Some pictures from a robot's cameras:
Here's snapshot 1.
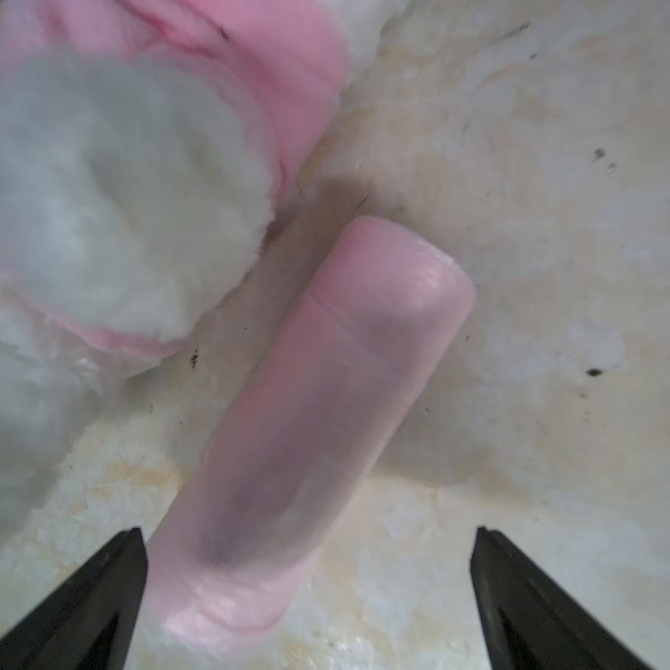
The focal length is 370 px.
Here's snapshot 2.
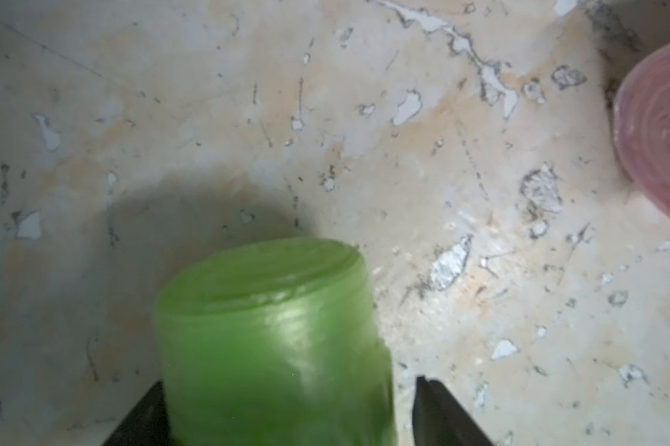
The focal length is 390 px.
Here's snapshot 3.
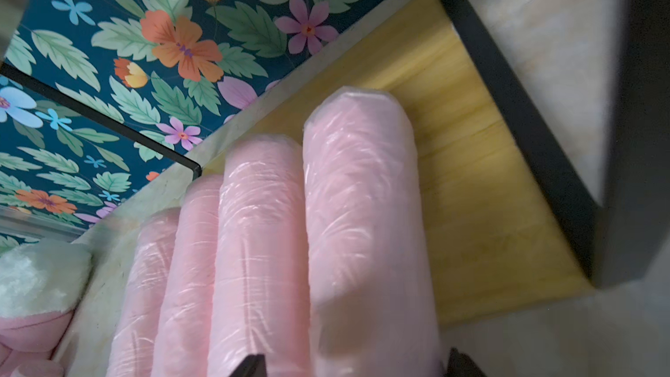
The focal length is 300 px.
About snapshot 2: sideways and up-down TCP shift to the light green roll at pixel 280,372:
0.2 inches to the left; 1.0 inches up
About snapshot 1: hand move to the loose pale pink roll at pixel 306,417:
0.1 inches to the left; 0.5 inches up; 1.3 inches forward
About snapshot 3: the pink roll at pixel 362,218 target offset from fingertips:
0.2 inches to the right; 1.5 inches up; 0.9 inches forward
